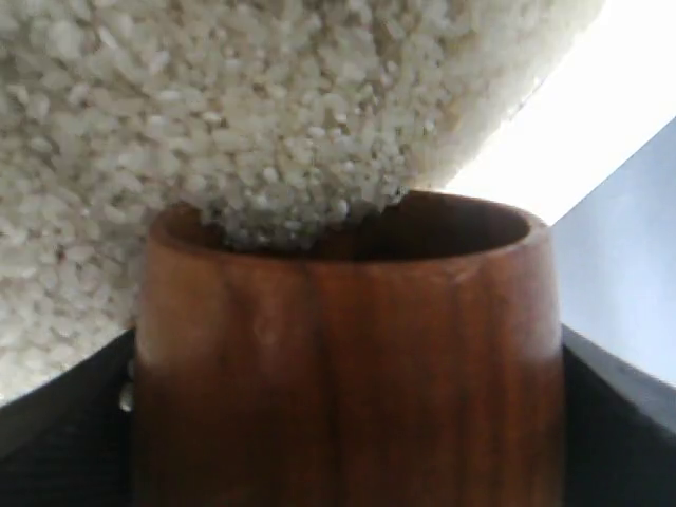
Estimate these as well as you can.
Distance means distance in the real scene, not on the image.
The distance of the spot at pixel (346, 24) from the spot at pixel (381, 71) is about 13 mm.
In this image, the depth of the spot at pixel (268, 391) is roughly 69 mm.
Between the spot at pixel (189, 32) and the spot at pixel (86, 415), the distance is 60 mm.
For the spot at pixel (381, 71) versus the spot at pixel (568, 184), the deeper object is the spot at pixel (568, 184).
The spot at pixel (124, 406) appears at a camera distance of 90 mm.
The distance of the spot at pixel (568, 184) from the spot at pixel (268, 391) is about 317 mm.
